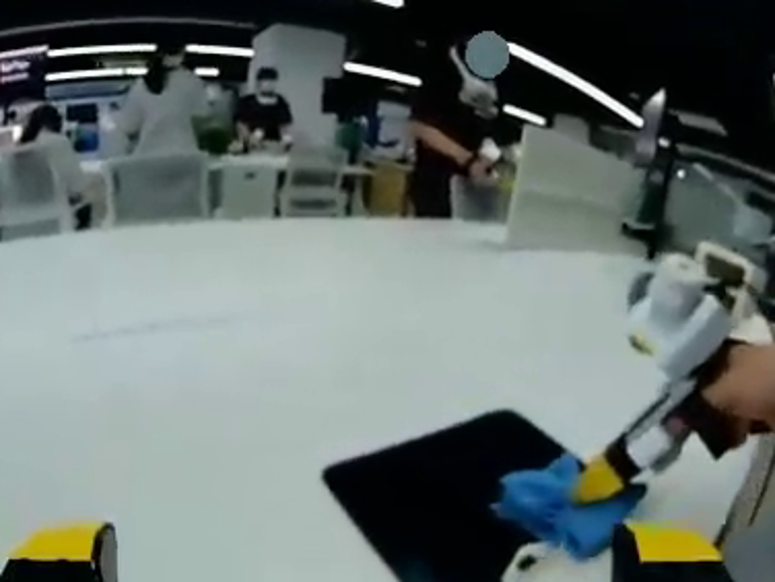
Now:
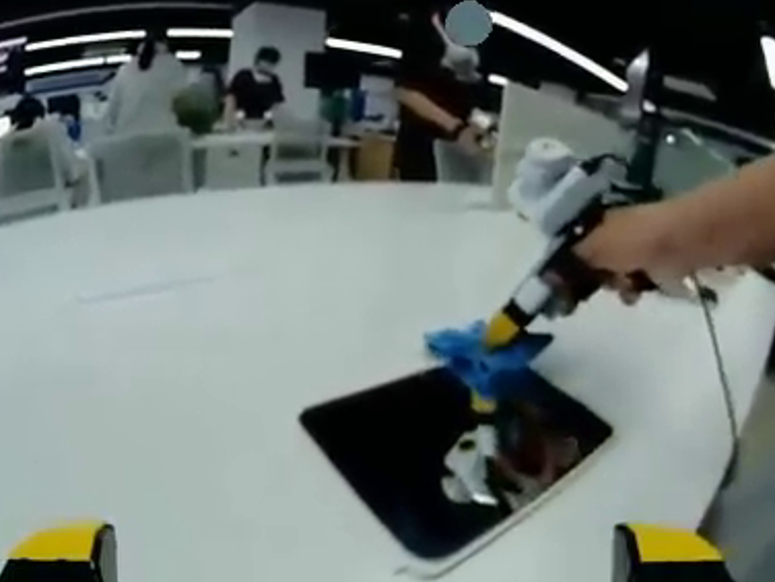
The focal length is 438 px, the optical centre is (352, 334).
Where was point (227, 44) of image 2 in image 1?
[247, 63]
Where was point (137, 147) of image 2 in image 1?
[155, 167]
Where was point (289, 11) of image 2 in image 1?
[310, 33]
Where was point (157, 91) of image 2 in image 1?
[177, 108]
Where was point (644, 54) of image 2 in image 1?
[660, 92]
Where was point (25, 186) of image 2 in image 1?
[33, 198]
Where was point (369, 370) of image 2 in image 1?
[389, 426]
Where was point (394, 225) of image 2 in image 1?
[411, 267]
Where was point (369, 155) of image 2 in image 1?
[383, 183]
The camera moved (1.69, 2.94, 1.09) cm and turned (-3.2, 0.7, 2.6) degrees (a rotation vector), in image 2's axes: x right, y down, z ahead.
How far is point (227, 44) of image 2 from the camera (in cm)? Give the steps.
Match in image 1: (247, 63)
Lens distortion: too large to triangulate
Depth by eye: about 521.3 cm
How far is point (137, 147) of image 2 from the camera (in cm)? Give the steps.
Match in image 1: (155, 167)
Lens distortion: too large to triangulate
Depth by eye: about 150.0 cm
